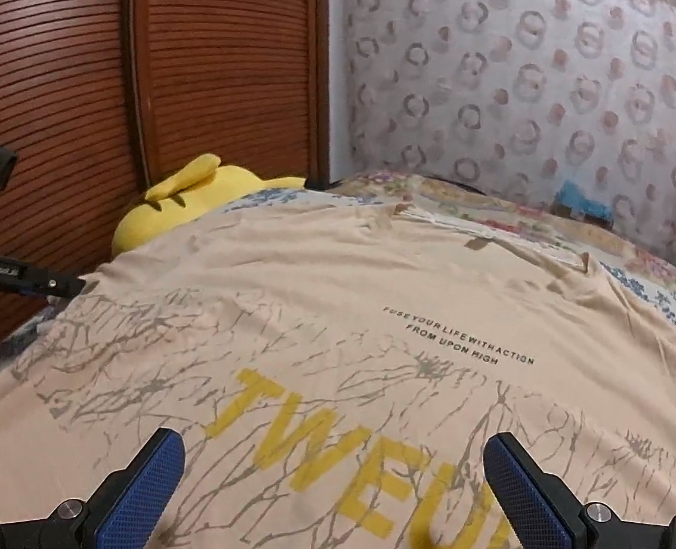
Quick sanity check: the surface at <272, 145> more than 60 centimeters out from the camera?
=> yes
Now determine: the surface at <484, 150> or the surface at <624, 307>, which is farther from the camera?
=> surface at <484, 150>
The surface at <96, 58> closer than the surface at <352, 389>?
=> no
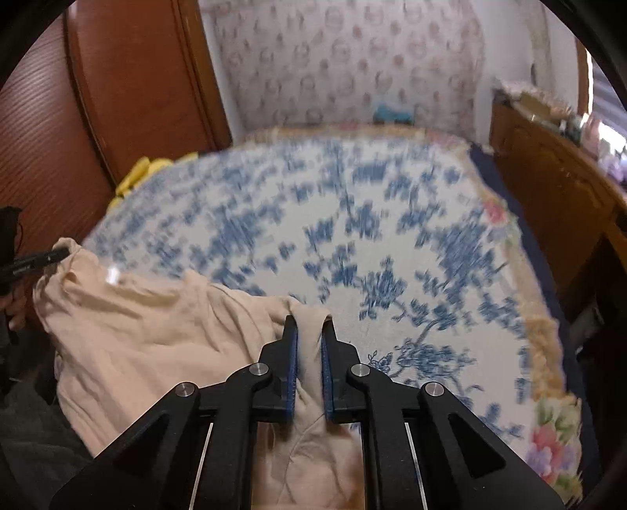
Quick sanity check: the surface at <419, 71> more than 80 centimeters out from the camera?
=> yes
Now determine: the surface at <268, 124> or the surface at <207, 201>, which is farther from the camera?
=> surface at <268, 124>
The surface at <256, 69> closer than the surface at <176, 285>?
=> no
